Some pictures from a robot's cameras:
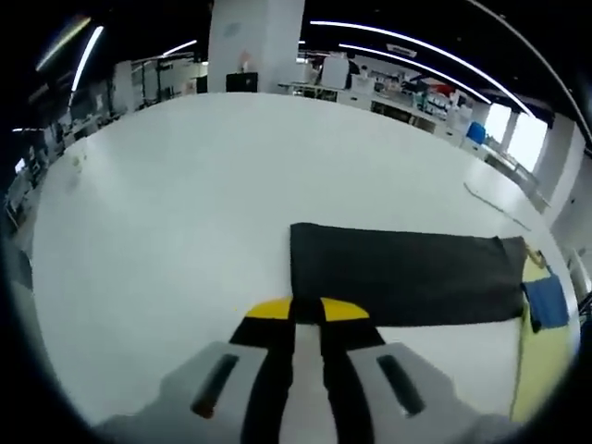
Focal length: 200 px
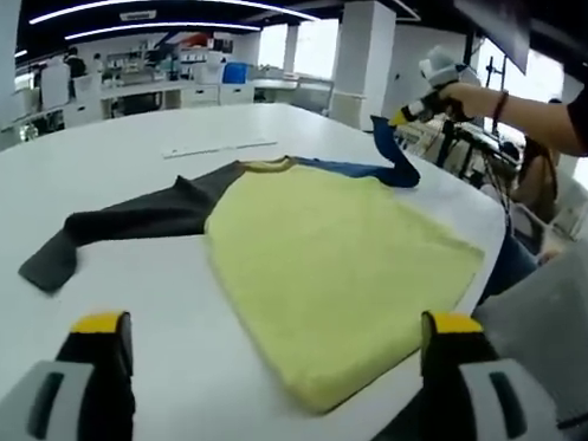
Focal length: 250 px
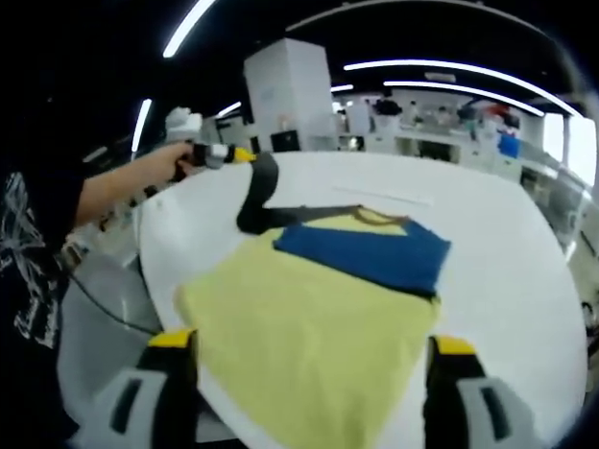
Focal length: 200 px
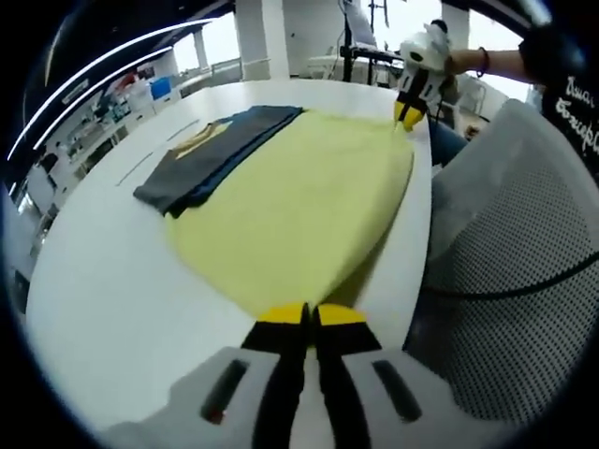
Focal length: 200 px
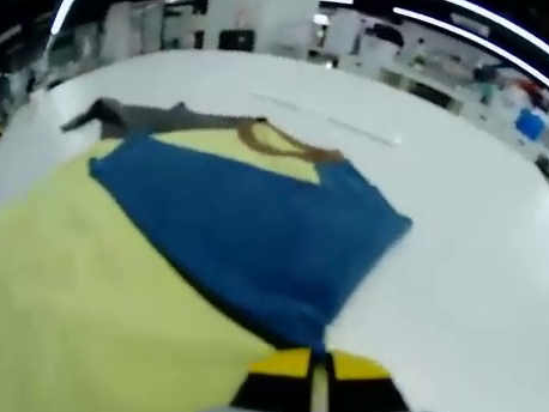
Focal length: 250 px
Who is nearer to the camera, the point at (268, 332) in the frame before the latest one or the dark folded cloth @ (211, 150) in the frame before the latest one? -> The point at (268, 332) in the frame before the latest one
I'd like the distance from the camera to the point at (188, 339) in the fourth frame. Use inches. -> Approximately 4.9 inches
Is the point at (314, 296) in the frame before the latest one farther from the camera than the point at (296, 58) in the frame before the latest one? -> No
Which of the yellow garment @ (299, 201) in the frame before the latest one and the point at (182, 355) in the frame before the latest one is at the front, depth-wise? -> The point at (182, 355) in the frame before the latest one
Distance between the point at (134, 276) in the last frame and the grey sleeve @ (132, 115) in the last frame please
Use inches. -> Approximately 11.8 inches
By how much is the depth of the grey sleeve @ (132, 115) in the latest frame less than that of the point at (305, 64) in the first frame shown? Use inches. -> 55.5 inches
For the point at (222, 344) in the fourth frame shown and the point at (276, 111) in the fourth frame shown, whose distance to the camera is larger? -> The point at (276, 111) in the fourth frame shown
